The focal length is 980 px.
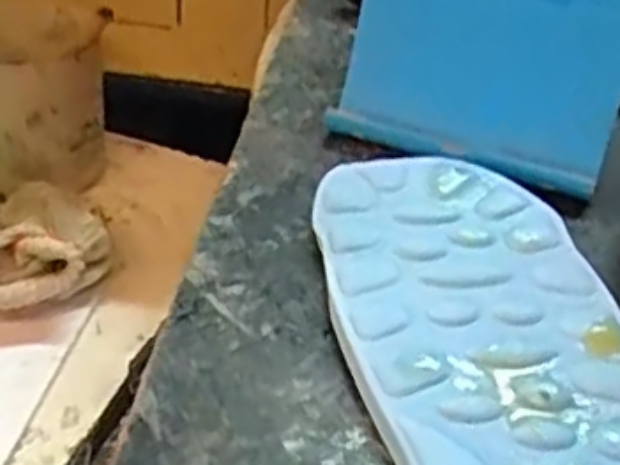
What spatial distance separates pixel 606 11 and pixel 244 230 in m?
0.14

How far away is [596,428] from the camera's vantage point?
0.792ft

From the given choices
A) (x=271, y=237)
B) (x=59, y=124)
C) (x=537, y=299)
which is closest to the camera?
(x=537, y=299)

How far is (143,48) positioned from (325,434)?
1.506 feet

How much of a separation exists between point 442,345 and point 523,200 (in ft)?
0.23

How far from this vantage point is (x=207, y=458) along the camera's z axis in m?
0.24

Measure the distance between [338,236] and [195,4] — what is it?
386 millimetres

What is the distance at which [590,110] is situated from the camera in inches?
13.13

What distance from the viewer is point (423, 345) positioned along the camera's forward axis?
0.855 ft

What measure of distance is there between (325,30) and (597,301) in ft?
0.68

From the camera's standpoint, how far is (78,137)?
0.61 meters

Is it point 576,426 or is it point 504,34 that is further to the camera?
point 504,34

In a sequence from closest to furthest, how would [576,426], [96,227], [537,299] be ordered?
[576,426]
[537,299]
[96,227]

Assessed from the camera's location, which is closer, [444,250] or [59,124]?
[444,250]

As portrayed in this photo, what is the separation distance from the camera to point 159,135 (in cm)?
69.9

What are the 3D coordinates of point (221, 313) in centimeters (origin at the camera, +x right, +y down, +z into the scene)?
(-2.6, 2.4, 28.5)

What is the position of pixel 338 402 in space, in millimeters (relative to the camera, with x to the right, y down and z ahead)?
(7, 45, 259)

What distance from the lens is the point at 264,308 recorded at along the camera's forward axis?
0.947 ft

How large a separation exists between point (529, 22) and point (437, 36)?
33 millimetres

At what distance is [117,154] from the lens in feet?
2.18

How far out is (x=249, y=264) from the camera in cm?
30.4

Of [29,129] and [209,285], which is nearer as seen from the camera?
[209,285]

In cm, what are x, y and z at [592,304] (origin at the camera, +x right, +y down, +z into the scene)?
(7.9, 2.0, 27.4)
